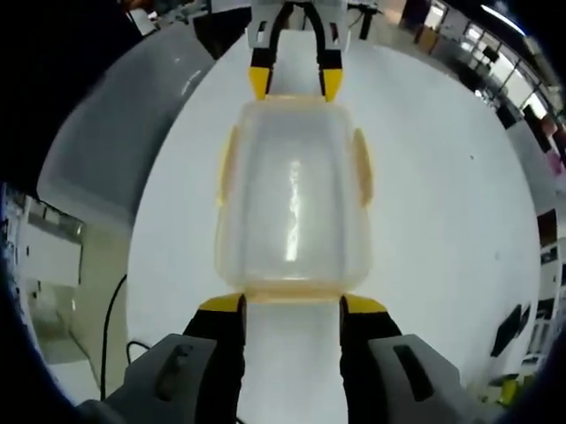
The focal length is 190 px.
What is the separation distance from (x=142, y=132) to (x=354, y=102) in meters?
0.358

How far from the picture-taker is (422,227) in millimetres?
193

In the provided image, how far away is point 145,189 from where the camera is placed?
0.681 feet

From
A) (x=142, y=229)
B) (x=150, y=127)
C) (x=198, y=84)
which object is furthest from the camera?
(x=198, y=84)

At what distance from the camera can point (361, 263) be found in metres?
0.176

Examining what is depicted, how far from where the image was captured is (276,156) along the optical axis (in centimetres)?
20.6

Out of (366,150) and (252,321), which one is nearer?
(252,321)

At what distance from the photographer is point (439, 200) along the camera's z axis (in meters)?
0.205

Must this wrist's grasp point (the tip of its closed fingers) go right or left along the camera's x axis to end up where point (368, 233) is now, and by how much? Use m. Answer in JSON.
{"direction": "right", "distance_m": 0.074}

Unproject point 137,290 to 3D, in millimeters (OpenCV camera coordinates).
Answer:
(-194, 98, 165)

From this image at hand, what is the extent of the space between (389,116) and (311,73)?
0.167m

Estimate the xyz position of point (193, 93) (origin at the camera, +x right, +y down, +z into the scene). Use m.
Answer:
(-0.188, -0.234, 0.274)

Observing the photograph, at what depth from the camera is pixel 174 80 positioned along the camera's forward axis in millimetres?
254

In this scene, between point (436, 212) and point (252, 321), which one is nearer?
point (252, 321)

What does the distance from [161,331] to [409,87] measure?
62.6cm

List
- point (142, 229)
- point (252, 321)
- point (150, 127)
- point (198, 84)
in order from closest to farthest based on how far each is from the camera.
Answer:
point (252, 321) → point (142, 229) → point (150, 127) → point (198, 84)

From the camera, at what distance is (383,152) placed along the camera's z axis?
0.742 ft

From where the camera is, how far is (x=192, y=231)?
19.1 centimetres

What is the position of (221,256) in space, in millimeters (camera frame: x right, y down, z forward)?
(-69, 43, 177)

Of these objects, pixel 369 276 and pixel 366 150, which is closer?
pixel 369 276

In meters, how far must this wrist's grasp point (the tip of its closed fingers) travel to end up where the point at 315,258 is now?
0.042

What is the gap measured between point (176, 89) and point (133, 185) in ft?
0.704

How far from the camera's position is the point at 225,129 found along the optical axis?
0.236m

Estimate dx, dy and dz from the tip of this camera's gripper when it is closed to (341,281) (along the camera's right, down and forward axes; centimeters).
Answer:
(3.7, 0.7, 3.3)

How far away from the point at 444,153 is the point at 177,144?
17.33 inches

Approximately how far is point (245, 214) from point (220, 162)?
8.7 centimetres

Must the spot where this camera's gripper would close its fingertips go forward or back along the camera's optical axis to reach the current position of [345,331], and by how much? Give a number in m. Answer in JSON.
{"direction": "back", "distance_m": 0.056}
